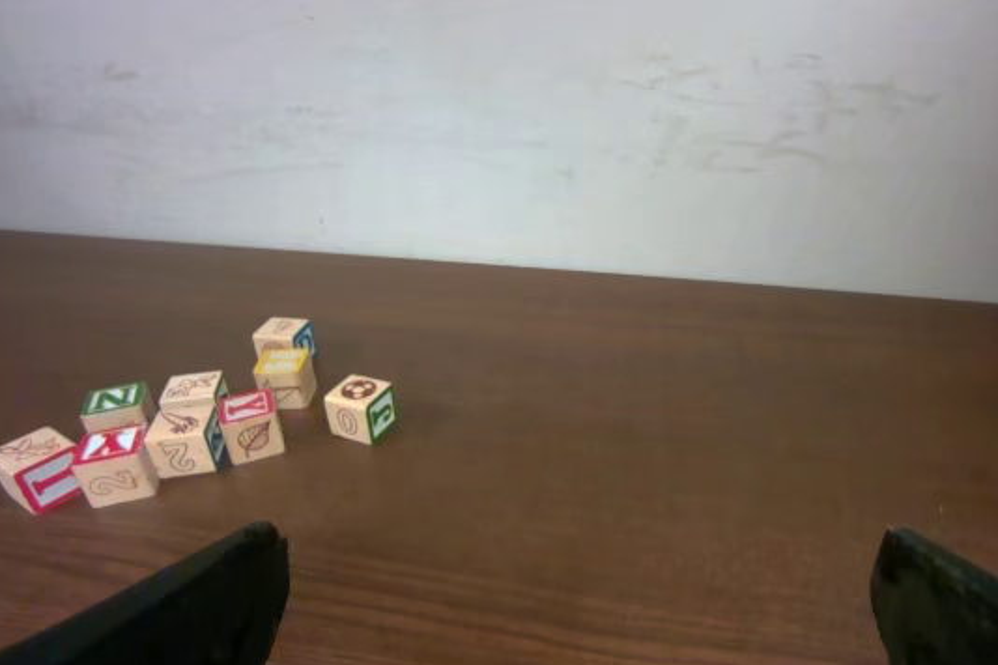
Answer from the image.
Q: If you cut the photo in half but wanted to keep the red-lettered block at pixel (32, 460), which half would you throw away, left or right?
A: right
Q: If the red-lettered block at pixel (32, 460) slid steadily rightward across the picture while the round symbol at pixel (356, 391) stayed put, would their side-to-side gap shrink at first?
A: yes
Q: If this photo were flipped vertically, would the round symbol appear on the left or right side of the gripper?
A: left
